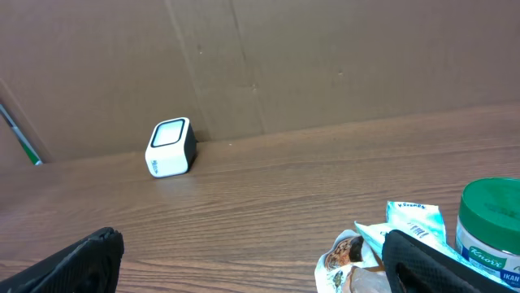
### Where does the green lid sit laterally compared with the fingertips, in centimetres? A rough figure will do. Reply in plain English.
Roughly 19 cm to the right for the green lid.

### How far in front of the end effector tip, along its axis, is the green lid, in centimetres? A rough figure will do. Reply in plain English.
Approx. 10 cm.

